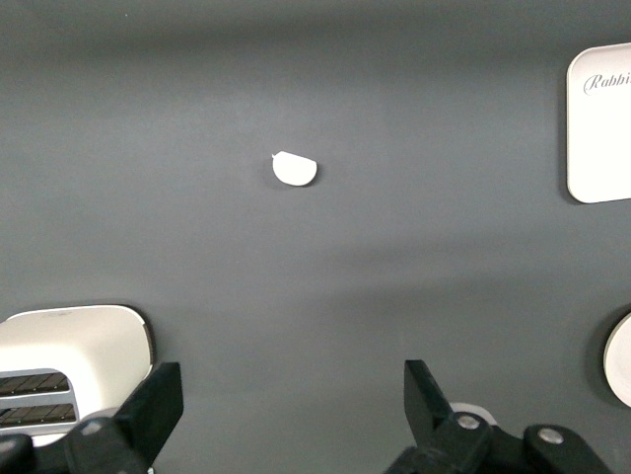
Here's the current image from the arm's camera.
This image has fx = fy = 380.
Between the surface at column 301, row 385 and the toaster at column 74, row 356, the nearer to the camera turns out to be the toaster at column 74, row 356.
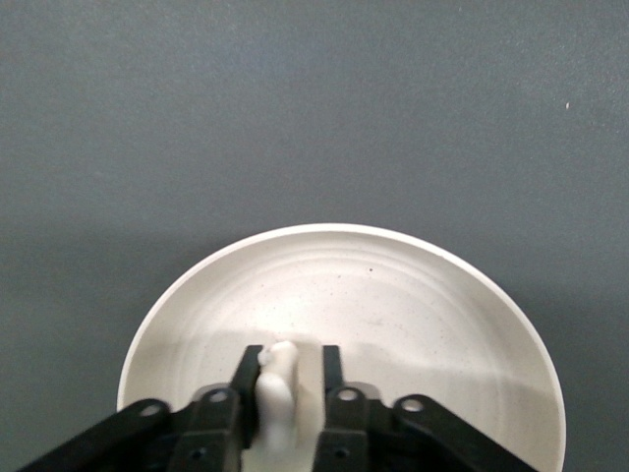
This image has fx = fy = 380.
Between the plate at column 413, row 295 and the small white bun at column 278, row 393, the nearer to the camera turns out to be the small white bun.
